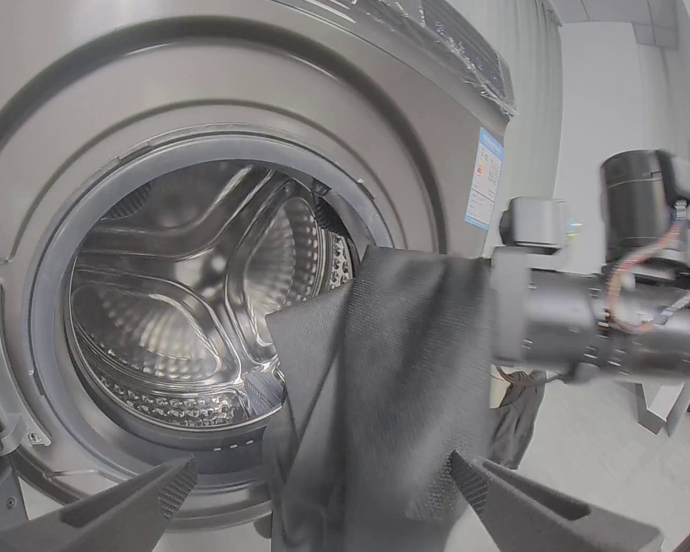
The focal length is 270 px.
> For this image, determine the depth of point (249, 428). Roughly is fine. Reply in plain English.
The camera sees point (249, 428) at a depth of 0.29 m.
> Find the depth of point (374, 163). Roughly is fine. Reply in plain English.
From where the picture was taken, point (374, 163) is about 0.23 m away.
> In three-dimensional space, how far apart are point (232, 511) and point (336, 83)? Roughly is fine. Reply in plain English.
The distance separating point (232, 511) and point (336, 83) is roughly 0.42 m.
